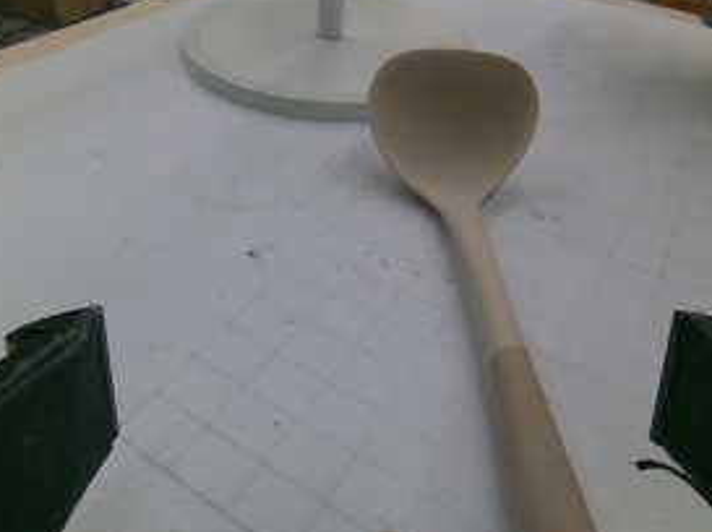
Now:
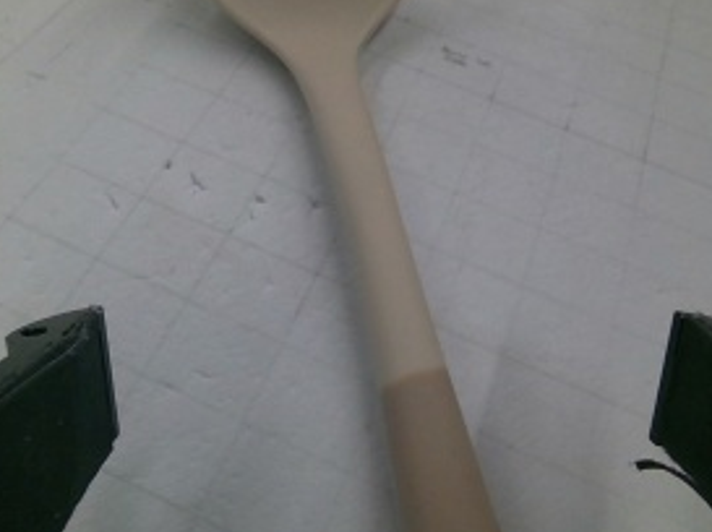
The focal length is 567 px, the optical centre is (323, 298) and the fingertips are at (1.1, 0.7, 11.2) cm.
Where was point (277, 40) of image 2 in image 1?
[430, 194]
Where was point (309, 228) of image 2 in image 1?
[447, 291]
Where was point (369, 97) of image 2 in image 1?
[483, 229]
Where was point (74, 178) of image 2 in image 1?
[318, 255]
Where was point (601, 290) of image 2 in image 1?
[627, 342]
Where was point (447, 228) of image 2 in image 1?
[529, 300]
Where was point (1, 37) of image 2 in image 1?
[278, 187]
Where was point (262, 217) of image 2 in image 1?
[420, 283]
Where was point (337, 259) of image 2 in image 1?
[464, 307]
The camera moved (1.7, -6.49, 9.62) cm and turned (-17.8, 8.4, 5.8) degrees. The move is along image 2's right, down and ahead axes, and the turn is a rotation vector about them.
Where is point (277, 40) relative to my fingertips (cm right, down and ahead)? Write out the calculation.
Match in image 1: (430, 194)
Lens distortion: small
With the camera's turn undone = (430, 194) rotated by (17.8, -8.4, -5.8) degrees = (331, -10)
Shift in x = 331 - 277 = 54 px
Pixels from centre = 331 - 323 = 8 px
Depth = (focal length · move right - pixels from centre · move ahead) / shift = (567 · 1.7 - 8 · 9.62) / 54 = (963.9 - 76.96) / 54 = 886.94 / 54 = 16.4 cm
Right of the camera = (x - centre x) · depth / focal length = (277 - 323) · 16.4 / 567 = -1.3 cm
Down from the camera = (y - centre y) · depth / focal length = (40 - 298) · 16.4 / 567 = -7.5 cm
Offset = (right, down, depth) - fingertips = (-1.3, -7.5, 16.4) - (1.1, 0.7, 11.2) = (-2.4, -8.2, 5.2) cm
Is that point where the fingertips would close? no
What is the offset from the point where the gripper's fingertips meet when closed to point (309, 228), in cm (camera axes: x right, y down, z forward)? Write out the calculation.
Match in image 1: (447, 291)
Lens distortion: small
With the camera's turn undone = (447, 291) rotated by (17.8, -8.4, -5.8) degrees = (355, 101)
Shift in y = 101 - 228 = -127 px
Pixels from centre = 101 - 298 = -197 px
Depth = (focal length · move down - pixels from centre · move ahead) / shift = (567 · (-6.49) - (-197) · 9.62) / (-127) = (-3679.83 - (-1895.14)) / (-127) = -1784.69 / (-127) = 14.1 cm
Right of the camera = (x - centre x) · depth / focal length = (309 - 323) · 14.1 / 567 = -0.3 cm
Down from the camera = (y - centre y) · depth / focal length = (228 - 298) · 14.1 / 567 = -1.7 cm
Offset = (right, down, depth) - fingertips = (-0.3, -1.7, 14.1) - (1.1, 0.7, 11.2) = (-1.4, -2.4, 2.9) cm
Is that point where the fingertips would close? no
